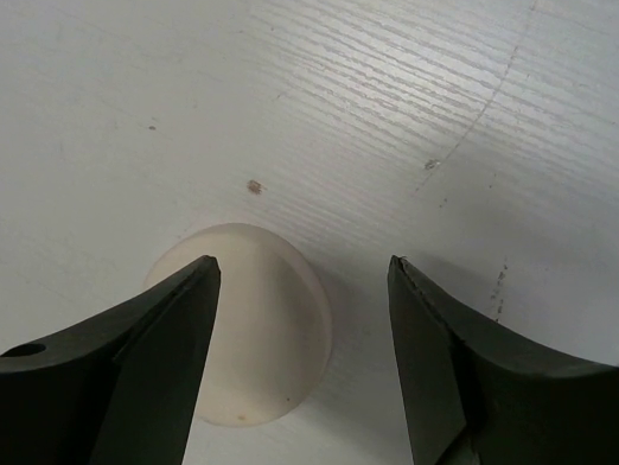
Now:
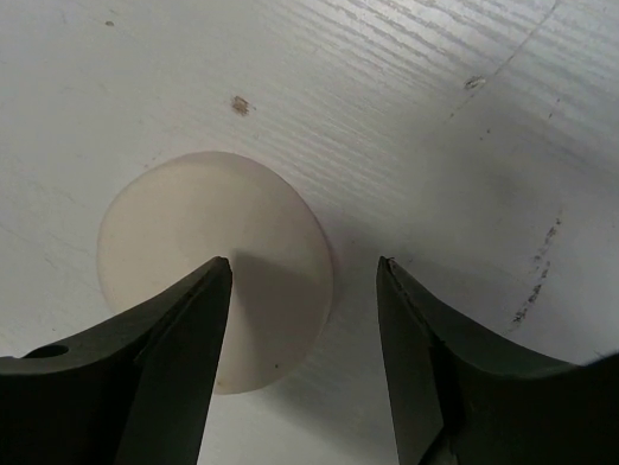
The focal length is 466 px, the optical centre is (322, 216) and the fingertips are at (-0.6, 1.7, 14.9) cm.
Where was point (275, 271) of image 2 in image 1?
[284, 318]
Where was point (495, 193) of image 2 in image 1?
[455, 247]
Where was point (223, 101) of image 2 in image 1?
[241, 184]
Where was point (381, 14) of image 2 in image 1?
[359, 117]
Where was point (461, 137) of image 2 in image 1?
[426, 205]
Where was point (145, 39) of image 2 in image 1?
[180, 139]
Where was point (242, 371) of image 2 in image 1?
[259, 405]
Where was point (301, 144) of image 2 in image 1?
[303, 215]
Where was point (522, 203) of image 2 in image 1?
[476, 254]
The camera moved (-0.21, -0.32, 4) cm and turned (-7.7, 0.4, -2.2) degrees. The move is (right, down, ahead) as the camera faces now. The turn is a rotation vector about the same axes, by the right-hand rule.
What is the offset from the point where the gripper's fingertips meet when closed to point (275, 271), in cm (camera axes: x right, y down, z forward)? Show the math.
Match in image 1: (284, 318)
Lens distortion: small
Without the rotation = (284, 318) rotated by (7.7, -0.4, 2.2) degrees = (279, 252)
Shift in y = 252 - 271 = -19 px
Pixels from centre = 252 - 216 = 36 px
Depth = (focal length * move down - pixels from centre * move ahead) / shift = (466 * (-0.32) - 36 * 4) / (-19) = (-149.12 - 144) / (-19) = -293.12 / (-19) = 15.4 cm
Right of the camera = (x - centre x) * depth / focal length = (275 - 322) * 15.4 / 466 = -1.6 cm
Down from the camera = (y - centre y) * depth / focal length = (271 - 216) * 15.4 / 466 = 1.8 cm
From the fingertips = (right, down, depth) - fingertips = (-1.6, 1.8, 15.4) - (-0.6, 1.7, 14.9) = (-1.0, 0.1, 0.5) cm
Between the fingers? yes
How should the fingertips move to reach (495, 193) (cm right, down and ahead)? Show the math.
Match in image 1: (455, 247)
Lens distortion: small
Without the rotation = (455, 247) rotated by (7.7, -0.4, 2.2) degrees = (451, 189)
Shift in x = 451 - 495 = -44 px
Pixels from centre = 451 - 322 = 129 px
Depth = (focal length * move right - pixels from centre * move ahead) / shift = (466 * (-0.21) - 129 * 4) / (-44) = (-97.86 - 516) / (-44) = -613.86 / (-44) = 14.0 cm
Right of the camera = (x - centre x) * depth / focal length = (495 - 322) * 14.0 / 466 = 5.2 cm
Down from the camera = (y - centre y) * depth / focal length = (193 - 216) * 14.0 / 466 = -0.7 cm
From the fingertips = (right, down, depth) - fingertips = (5.2, -0.7, 14.0) - (-0.6, 1.7, 14.9) = (5.8, -2.4, -0.9) cm
Between the fingers? no
